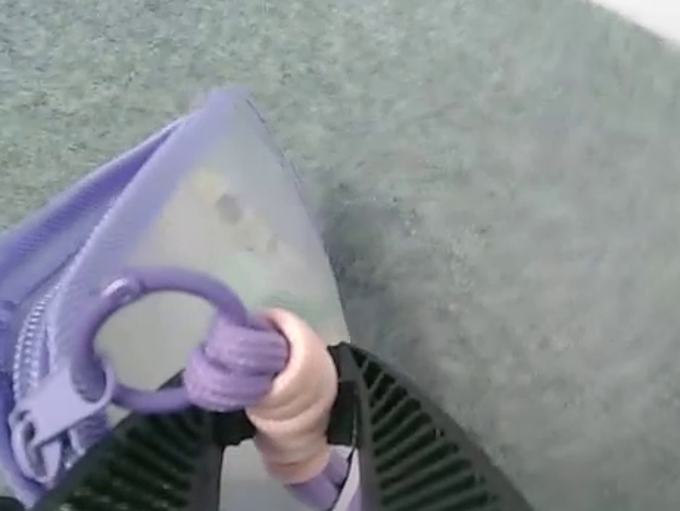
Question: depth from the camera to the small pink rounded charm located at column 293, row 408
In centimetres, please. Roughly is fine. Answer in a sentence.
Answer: The small pink rounded charm located at column 293, row 408 sits 11 cm from the camera.

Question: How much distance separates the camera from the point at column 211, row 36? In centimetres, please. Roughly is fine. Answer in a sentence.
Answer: From where the picture was taken, the point at column 211, row 36 is about 41 cm away.

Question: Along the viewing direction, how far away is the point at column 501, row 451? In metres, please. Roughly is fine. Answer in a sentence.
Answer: The camera is separated from the point at column 501, row 451 by 0.30 m.

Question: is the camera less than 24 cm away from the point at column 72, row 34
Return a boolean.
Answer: False

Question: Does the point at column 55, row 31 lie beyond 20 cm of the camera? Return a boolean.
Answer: True

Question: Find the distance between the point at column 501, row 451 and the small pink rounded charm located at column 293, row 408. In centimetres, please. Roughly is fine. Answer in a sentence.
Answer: The small pink rounded charm located at column 293, row 408 lies at a distance from the point at column 501, row 451 of about 22 cm.

